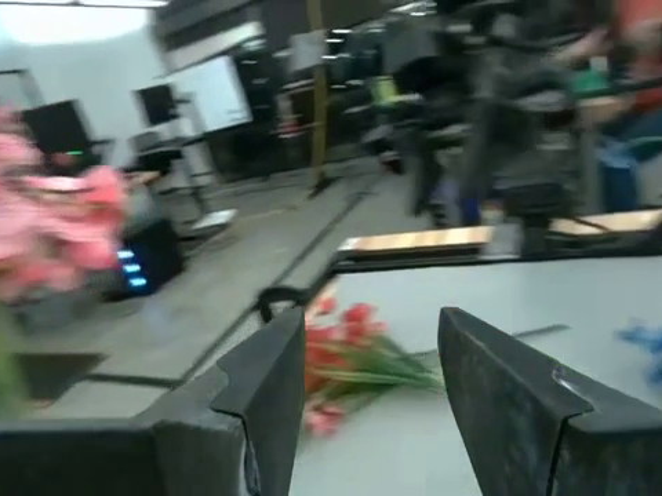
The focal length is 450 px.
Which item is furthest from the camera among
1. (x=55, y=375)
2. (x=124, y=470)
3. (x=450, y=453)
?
(x=55, y=375)

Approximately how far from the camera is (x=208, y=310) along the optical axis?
3.010 meters

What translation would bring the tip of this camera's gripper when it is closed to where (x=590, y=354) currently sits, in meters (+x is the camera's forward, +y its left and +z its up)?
(0.375, -0.275, -0.097)

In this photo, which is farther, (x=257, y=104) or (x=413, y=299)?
(x=257, y=104)

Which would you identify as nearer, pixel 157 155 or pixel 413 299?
pixel 413 299

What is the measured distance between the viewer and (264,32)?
4.590m

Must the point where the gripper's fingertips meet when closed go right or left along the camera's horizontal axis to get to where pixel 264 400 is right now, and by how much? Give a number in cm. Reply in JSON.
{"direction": "left", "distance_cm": 2.0}

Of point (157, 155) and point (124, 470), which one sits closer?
point (124, 470)

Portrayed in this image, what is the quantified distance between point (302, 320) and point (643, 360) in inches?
19.56

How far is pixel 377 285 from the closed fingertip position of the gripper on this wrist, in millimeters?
658

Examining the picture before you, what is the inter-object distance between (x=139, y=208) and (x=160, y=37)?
2243mm

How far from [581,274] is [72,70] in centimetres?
498.9

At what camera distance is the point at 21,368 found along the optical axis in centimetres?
292.2

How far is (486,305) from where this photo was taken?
0.622m

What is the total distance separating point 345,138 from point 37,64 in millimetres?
2999

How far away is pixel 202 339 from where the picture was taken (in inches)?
104.93

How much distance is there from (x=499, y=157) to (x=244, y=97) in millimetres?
4917

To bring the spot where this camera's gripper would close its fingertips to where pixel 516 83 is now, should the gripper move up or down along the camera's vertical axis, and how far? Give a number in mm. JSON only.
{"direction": "up", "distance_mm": 137}

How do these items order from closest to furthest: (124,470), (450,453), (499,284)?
(124,470)
(450,453)
(499,284)

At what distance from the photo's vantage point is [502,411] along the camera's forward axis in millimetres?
73

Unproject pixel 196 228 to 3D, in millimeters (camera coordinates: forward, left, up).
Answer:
(4485, 1350, 200)

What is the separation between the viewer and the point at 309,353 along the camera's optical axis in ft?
1.682

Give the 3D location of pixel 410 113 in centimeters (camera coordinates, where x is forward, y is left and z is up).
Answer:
(37.9, -6.7, 11.4)

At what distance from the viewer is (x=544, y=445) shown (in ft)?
0.203

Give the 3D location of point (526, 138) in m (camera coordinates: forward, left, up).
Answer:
(0.330, -0.145, 0.081)

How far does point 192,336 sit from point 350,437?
2437 millimetres

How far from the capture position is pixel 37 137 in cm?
368.5
